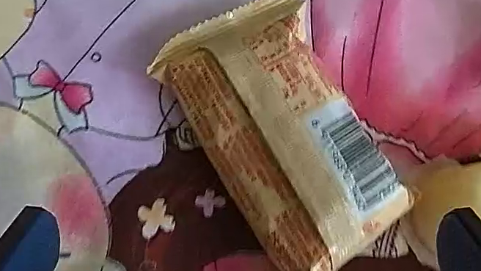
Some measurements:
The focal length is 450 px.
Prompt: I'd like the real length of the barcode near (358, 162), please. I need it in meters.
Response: About 0.035 m.

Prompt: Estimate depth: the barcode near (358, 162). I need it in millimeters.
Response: 142 mm or so.

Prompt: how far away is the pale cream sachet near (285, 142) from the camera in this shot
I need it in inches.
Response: That's 5.6 in.

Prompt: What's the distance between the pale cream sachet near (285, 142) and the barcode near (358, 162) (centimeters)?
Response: 2.5 cm

